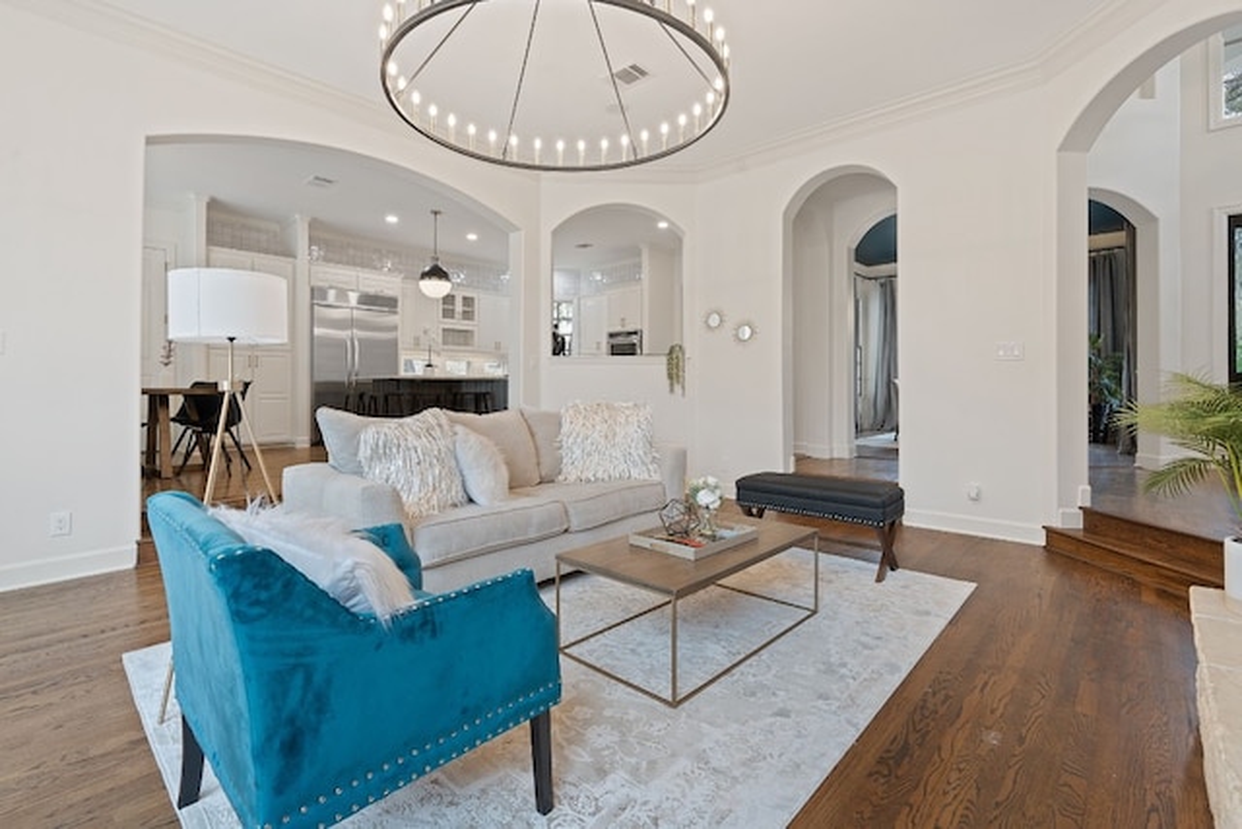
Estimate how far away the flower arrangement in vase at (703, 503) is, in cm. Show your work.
Endpoints: (706, 476), (705, 537)
Physical span ≈ 25.8 cm
Apparent span = √((706 − 705)² + (537 − 476)²) = 61 px
Focal length ≈ 610 px
Depth = focal length × physical span / apparent span = 610 × 25.8 / 61 = 258.0 cm
